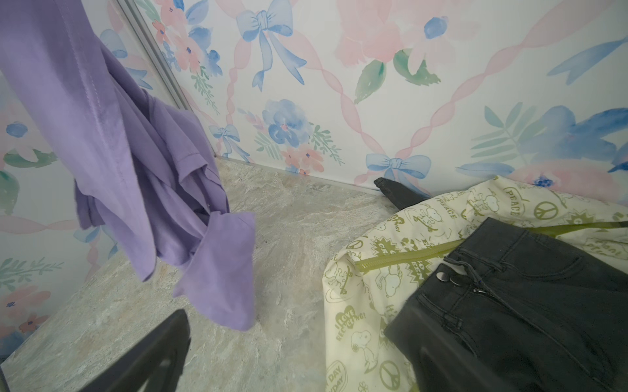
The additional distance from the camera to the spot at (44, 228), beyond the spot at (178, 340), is 45.1cm.
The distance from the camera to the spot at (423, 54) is 36.7cm.
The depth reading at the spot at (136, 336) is 46.0cm.
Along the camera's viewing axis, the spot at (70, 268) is 59.5cm out.
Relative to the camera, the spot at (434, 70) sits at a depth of 37.3cm.
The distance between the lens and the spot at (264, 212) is 61.3cm.
